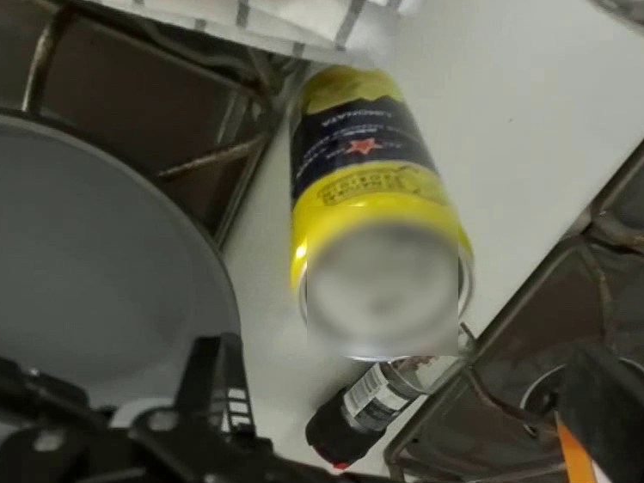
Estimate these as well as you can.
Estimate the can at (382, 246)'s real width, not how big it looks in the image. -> approx. 52 mm
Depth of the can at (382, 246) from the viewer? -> approx. 190 mm
